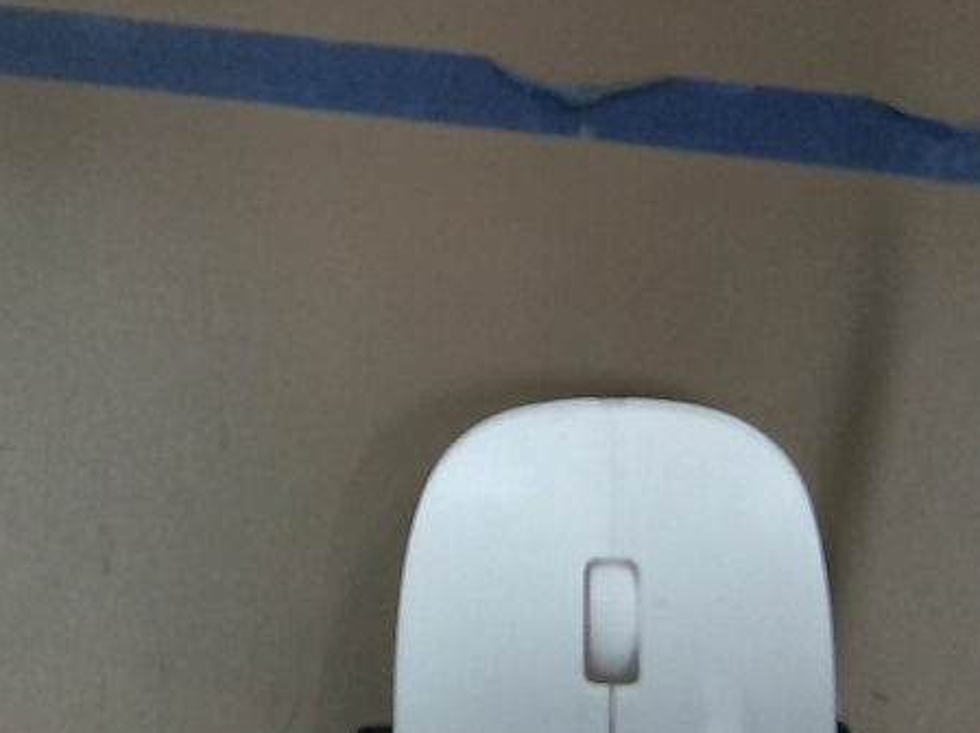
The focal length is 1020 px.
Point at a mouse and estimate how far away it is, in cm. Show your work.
Location: (614, 670)
Endpoints: (396, 665), (832, 665)
Apparent size = 832 - 396 = 436 px
Physical size ≈ 5.7 cm
Depth = focal length × physical size / apparent size = 1020 × 5.7 / 436 = 13.3 cm
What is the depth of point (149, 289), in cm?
15.3
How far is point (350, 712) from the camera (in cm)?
15.8
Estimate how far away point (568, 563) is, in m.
0.132
